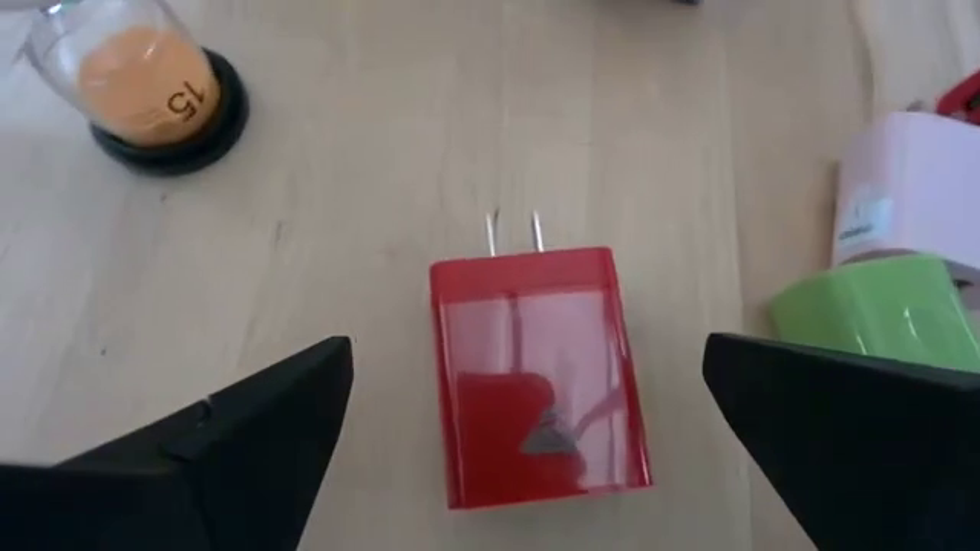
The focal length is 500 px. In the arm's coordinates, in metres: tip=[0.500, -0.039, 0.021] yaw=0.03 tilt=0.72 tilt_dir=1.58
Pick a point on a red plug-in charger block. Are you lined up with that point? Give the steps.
Red plug-in charger block: at (536, 375)
Where the gripper would land, going straight down: (534, 361)
Gap right in the image ≈ 0.000 m
Gap up in the image ≈ -0.003 m
Image right, in the arm's axes = (cos(yaw), sin(yaw)) = (cos(0.03), sin(0.03)) = (1.000, 0.030)
Image up, in the arm's axes = (-sin(yaw), cos(yaw)) = (-0.030, 1.000)
Move = gap right × image right + gap up × image up = 0.000 × (1.000, 0.030) + (-0.003) × (-0.030, 1.000) = (0.000, -0.003) m
Target = tip + move = (0.500, -0.039) + (0.000, -0.003) = (0.500, -0.042) m
Distance to move = √(0.000² + (-0.003)²) = 0.003 m
Lined up (within 0.02 m)? 0.003 < 0.02, so yes
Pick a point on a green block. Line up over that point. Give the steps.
Green block: at (873, 308)
Where the gripper would land, going straight down: (534, 361)
Gap right in the image ≈ 0.078 m
Gap up in the image ≈ 0.012 m
Image right, in the arm's axes = (cos(yaw), sin(yaw)) = (cos(0.03), sin(0.03)) = (1.000, 0.030)
Image up, in the arm's axes = (-sin(yaw), cos(yaw)) = (-0.030, 1.000)
Move = gap right × image right + gap up × image up = 0.078 × (1.000, 0.030) + 0.012 × (-0.030, 1.000) = (0.078, 0.014) m
Target = tip + move = (0.500, -0.039) + (0.078, 0.014) = (0.578, -0.025) m
Distance to move = √(0.078² + 0.014²) = 0.079 m
Lined up before moving (within 0.02 m)? 0.079 ≥ 0.02, so no
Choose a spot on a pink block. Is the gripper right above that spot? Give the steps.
Pink block: at (904, 190)
Where the gripper would land, going straight down: (534, 361)
Gap right in the image ≈ 0.100 m
Gap up in the image ≈ 0.046 m
Image right, in the arm's axes = (cos(yaw), sin(yaw)) = (cos(0.03), sin(0.03)) = (1.000, 0.030)
Image up, in the arm's axes = (-sin(yaw), cos(yaw)) = (-0.030, 1.000)
Move = gap right × image right + gap up × image up = 0.100 × (1.000, 0.030) + 0.046 × (-0.030, 1.000) = (0.099, 0.049) m
Target = tip + move = (0.500, -0.039) + (0.099, 0.049) = (0.599, 0.010) m
Distance to move = √(0.099² + 0.049²) = 0.110 m
Lined up (within 0.02 m)? 0.110 ≥ 0.02, so no
